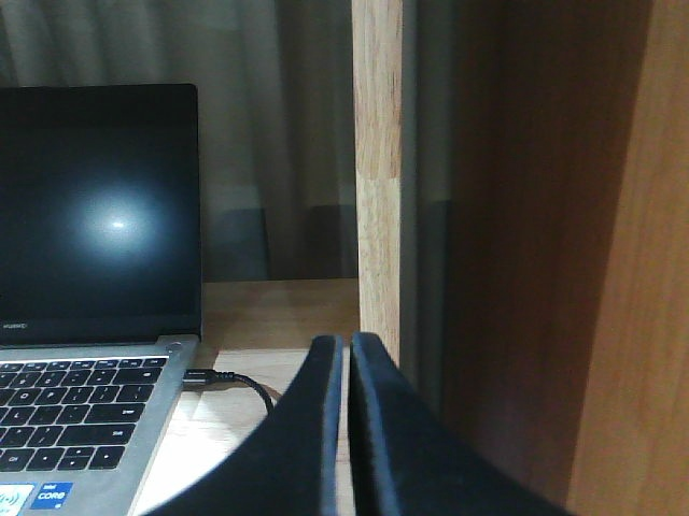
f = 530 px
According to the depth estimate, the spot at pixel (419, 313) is seventy-six centimetres from the camera.
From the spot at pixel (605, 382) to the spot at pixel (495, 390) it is thirty-one centimetres.
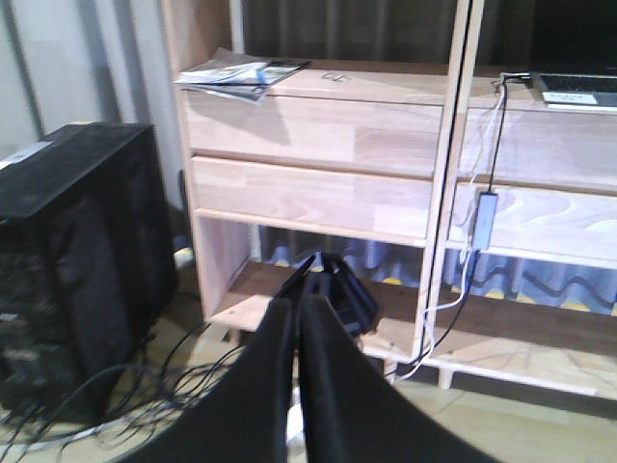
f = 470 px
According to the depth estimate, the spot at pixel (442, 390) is one hundred twenty-six centimetres from the camera.
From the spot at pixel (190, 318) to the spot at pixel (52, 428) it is forty-six centimetres.
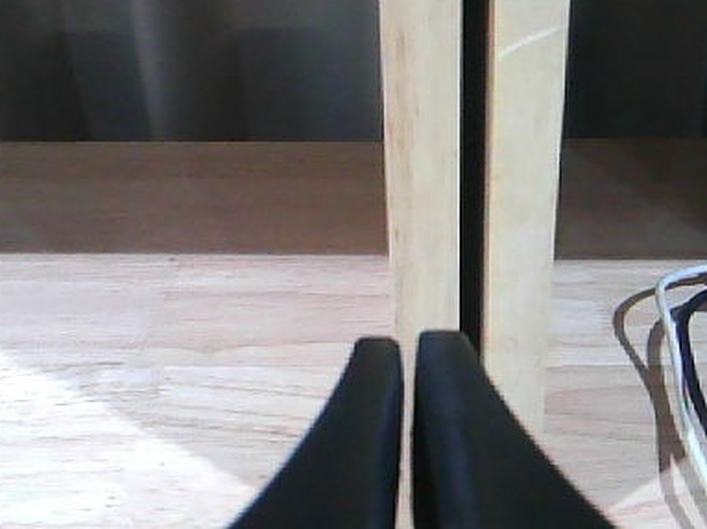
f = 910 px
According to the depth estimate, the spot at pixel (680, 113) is sixty centimetres from the camera.
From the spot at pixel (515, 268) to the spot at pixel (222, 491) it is fourteen centimetres.
